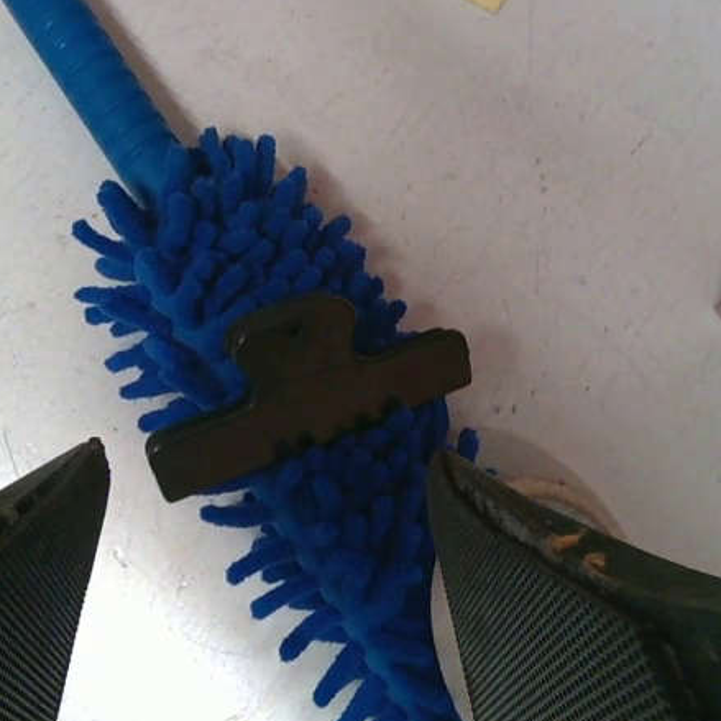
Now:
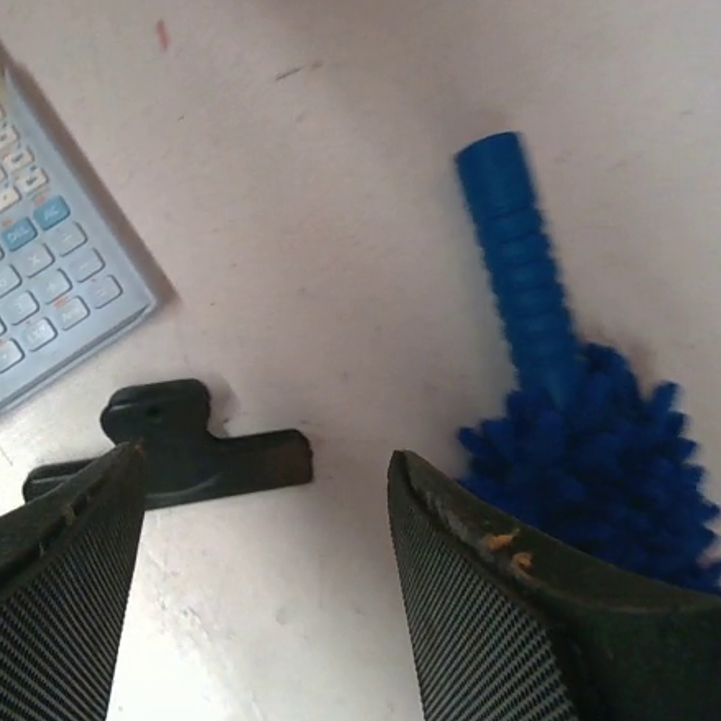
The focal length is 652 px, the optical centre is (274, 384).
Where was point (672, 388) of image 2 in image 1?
[260, 142]
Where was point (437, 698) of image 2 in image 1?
on the gripper
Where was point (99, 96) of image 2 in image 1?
out of view
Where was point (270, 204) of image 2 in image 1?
out of view
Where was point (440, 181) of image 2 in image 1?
[11, 37]
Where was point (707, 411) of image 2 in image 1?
[356, 169]
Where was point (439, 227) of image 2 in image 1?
[23, 82]
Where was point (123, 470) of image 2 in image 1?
on the gripper
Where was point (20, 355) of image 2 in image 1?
out of view
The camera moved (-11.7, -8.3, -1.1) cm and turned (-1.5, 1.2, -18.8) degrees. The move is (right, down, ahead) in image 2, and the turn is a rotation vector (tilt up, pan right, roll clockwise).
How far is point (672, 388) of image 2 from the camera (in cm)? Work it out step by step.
Match in image 1: (260, 142)
Lens distortion: small
With the camera's turn undone = (260, 142) rotated by (1.5, -1.2, 18.8) degrees = (329, 129)
Parallax in x = 329 - 672 = -343 px
Pixels from centre = 329 - 274 = 55 px
Depth = (focal length * move right - pixels from centre * move ahead) / parallax = (652 * (-11.7) - 55 * (-1.1)) / (-343) = (-7628.4 - (-60.5)) / (-343) = -7567.9 / (-343) = 22.1 cm
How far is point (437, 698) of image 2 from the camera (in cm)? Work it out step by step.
Match in image 1: it moves with the camera, so can't triangulate
Depth by eye: about 10.6 cm
